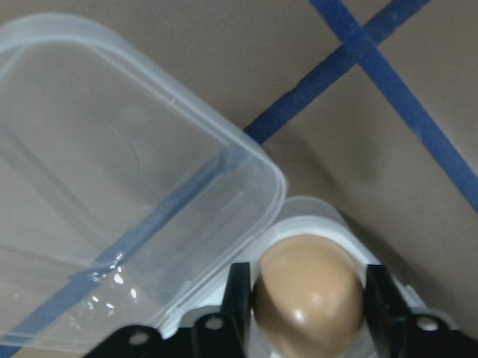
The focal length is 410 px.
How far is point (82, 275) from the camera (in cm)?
19.2
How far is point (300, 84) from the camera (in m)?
0.173
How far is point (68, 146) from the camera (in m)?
0.174
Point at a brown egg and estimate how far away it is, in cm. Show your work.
Pixel: (307, 289)
Endpoints: (254, 300), (362, 300)
Size in pixels = 362 - 254 = 108 px
Real size ~ 3.7 cm
Distance = focal length * real size / size in pixels = 410 * 3.7 / 108 = 14.0 cm
